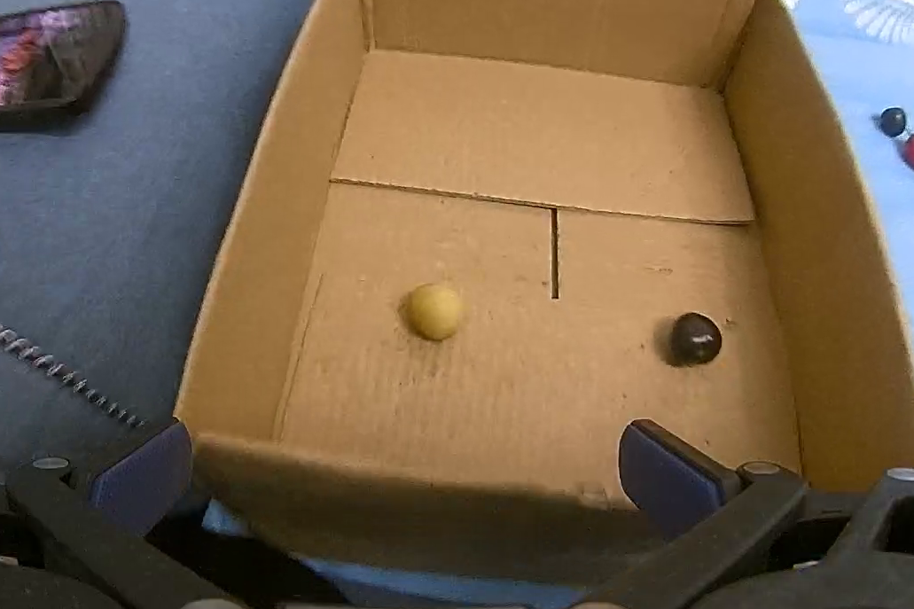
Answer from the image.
Toward the yellow-green fruit @ x=435, y=307: must the dark fruit @ x=696, y=339 shift left or right in the frame?
left
In the picture, would the phone @ x=11, y=71 be moved right or left to get to the yellow-green fruit @ x=435, y=307?
right
left or right: which way does the phone @ x=11, y=71 go to reach the cardboard box @ x=597, y=143?
right
is the phone @ x=11, y=71 farther from the camera than the cardboard box @ x=597, y=143 or closer? one word please
closer
To place the yellow-green fruit @ x=435, y=307 at the cardboard box @ x=597, y=143, would a person move it down or up in the picture?
up
If the gripper fingers can only open to 1.7 centimeters, is the yellow-green fruit @ x=435, y=307 narrow enough to fit between them? True or false?
false
Which direction on screen, down or up, brings the dark fruit @ x=696, y=339 to the phone @ x=11, y=71?
up
